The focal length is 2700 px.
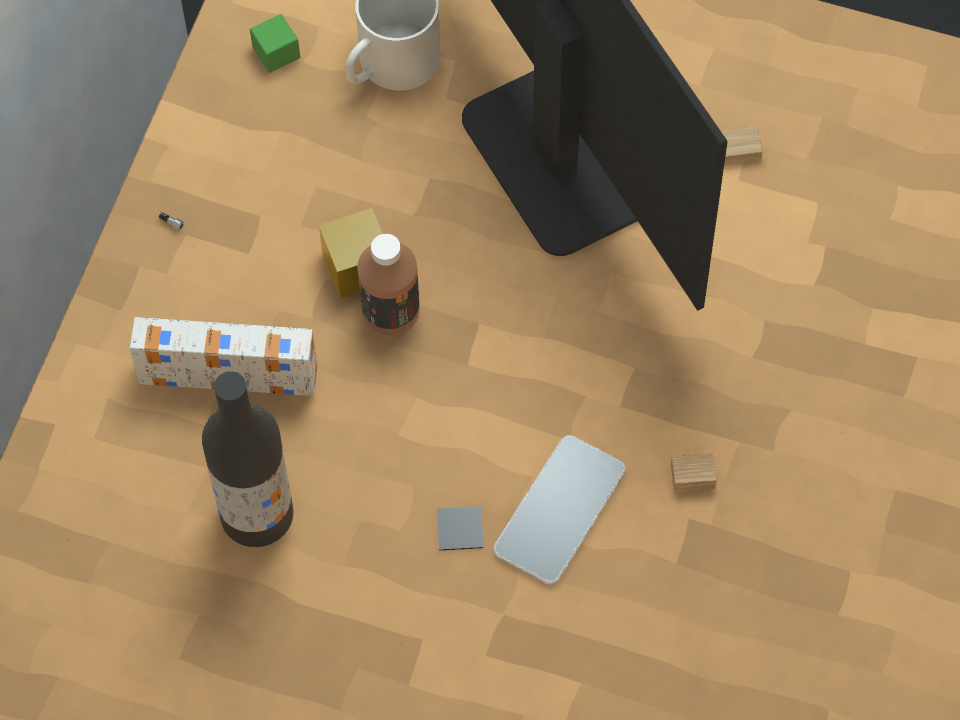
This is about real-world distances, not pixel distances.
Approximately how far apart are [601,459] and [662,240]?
0.772 feet

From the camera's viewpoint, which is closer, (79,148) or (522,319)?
(522,319)

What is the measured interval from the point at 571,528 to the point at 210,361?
0.410 metres

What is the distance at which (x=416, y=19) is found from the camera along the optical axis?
303.5 centimetres

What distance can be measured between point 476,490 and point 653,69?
0.499 meters

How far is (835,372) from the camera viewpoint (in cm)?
285.2

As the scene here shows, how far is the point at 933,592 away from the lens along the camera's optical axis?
2.741m

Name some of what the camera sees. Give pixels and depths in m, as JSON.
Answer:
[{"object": "cube", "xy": [275, 43], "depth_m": 2.994}, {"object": "tile", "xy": [460, 528], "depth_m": 2.773}]

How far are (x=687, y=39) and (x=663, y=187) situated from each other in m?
0.386

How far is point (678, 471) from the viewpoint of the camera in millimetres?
2778

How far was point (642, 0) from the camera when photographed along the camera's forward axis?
3063 millimetres

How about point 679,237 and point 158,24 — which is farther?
point 158,24

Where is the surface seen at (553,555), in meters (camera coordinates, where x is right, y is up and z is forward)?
(0.075, -0.199, 2.753)

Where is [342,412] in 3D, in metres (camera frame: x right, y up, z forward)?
(-0.144, -0.055, 2.836)

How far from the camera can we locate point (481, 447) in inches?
110.90

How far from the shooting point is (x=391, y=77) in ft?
9.810

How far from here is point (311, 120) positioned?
2.996m

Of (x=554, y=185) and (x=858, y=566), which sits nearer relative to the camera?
(x=858, y=566)
